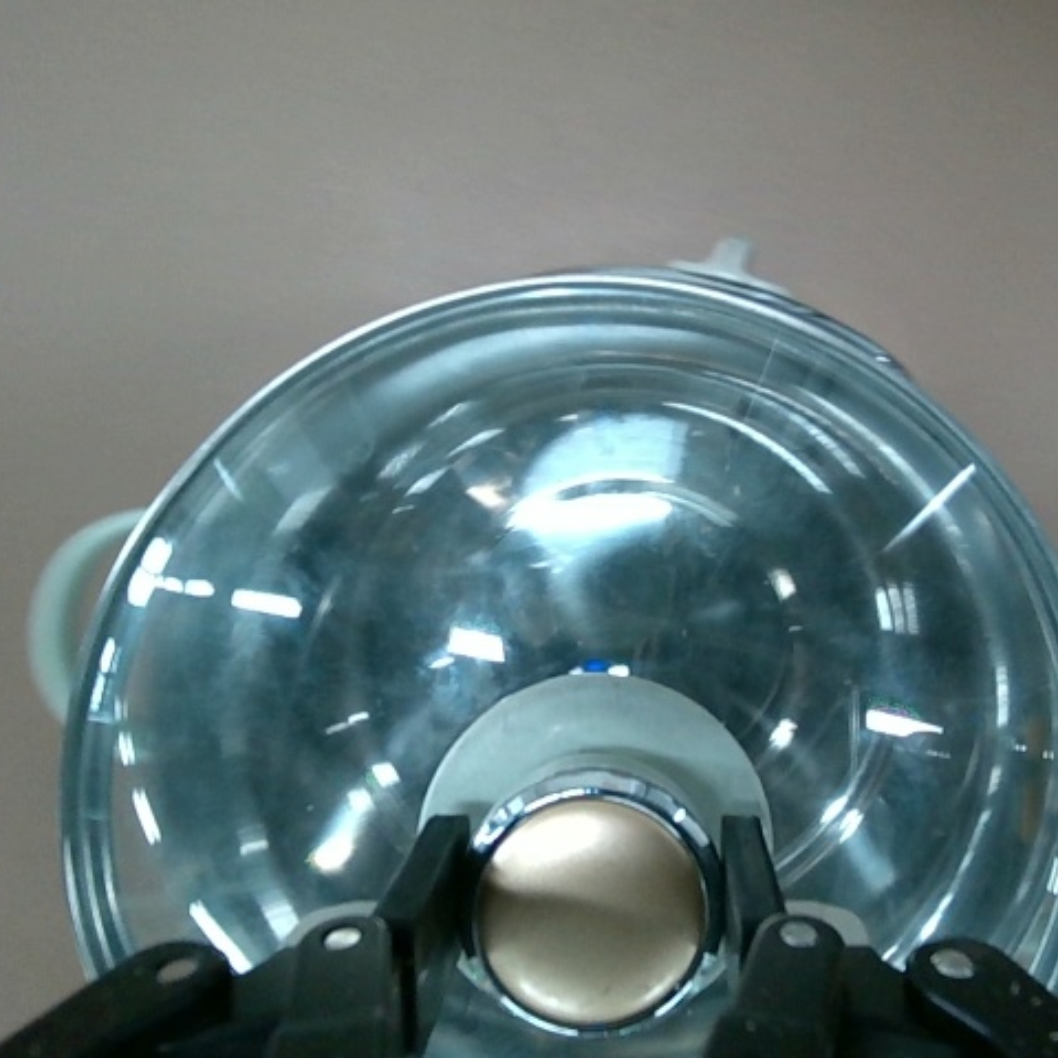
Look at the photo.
From the viewpoint of this photo, the copper-coloured knob at column 596, row 918 is 14cm away.
Edge to edge, the copper-coloured knob at column 596, row 918 spans 4cm.
